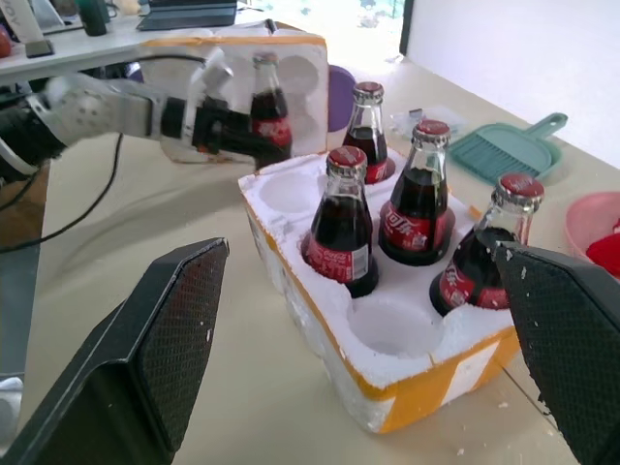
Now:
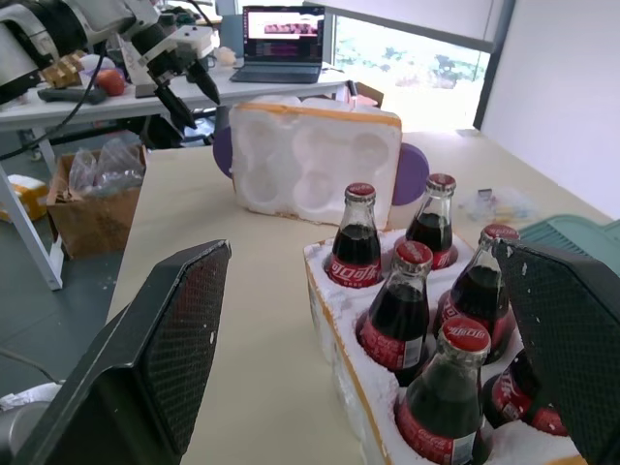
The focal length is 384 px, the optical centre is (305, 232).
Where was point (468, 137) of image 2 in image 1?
[395, 63]
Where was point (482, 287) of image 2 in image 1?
[419, 184]
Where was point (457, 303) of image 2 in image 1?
[398, 209]
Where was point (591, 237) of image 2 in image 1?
[515, 142]
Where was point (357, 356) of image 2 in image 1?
[306, 274]
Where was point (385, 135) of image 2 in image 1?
[311, 56]
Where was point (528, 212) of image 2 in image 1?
[458, 127]
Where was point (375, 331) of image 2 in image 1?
[320, 247]
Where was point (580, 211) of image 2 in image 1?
[504, 120]
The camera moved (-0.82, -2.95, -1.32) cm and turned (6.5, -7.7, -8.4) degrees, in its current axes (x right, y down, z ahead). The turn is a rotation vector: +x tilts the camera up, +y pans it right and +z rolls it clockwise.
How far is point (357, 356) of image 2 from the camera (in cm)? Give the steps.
Match in image 1: (306, 274)
Lens distortion: small
Without the rotation = (306, 274) rotated by (-6.5, 7.7, 8.4) degrees = (349, 323)
Parallax in y = 323 - 356 = -33 px
Pixels from centre = 323 - 232 = 91 px
Depth = (focal length · move down - pixels from centre · move ahead) / parallax = (384 · (-2.95) - 91 · (-1.32)) / (-33) = (-1132.8 - (-120.12)) / (-33) = -1012.68 / (-33) = 30.7 cm
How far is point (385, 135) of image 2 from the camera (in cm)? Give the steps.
Match in image 1: (311, 56)
Lens distortion: small
Without the rotation = (311, 56) rotated by (-6.5, 7.7, 8.4) degrees = (383, 110)
Parallax in y = 110 - 135 = -25 px
Pixels from centre = 110 - 232 = -122 px
Depth = (focal length · move down - pixels from centre · move ahead) / parallax = (384 · (-2.95) - (-122) · (-1.32)) / (-25) = (-1132.8 - 161.04) / (-25) = -1293.84 / (-25) = 51.8 cm
